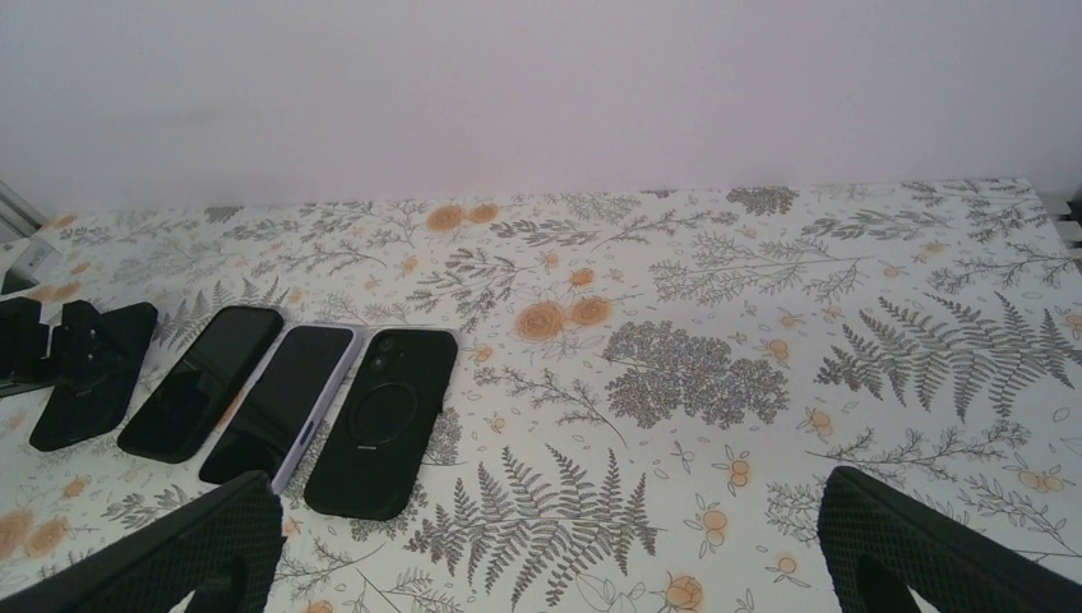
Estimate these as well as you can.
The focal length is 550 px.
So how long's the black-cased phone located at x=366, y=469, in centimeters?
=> Around 14.9 centimeters.
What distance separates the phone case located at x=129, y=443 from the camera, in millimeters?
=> Around 434 millimeters.
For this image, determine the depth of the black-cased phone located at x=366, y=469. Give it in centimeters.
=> Around 37.7 centimeters.
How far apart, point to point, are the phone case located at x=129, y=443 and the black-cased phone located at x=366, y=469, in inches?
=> Around 8.5 inches.
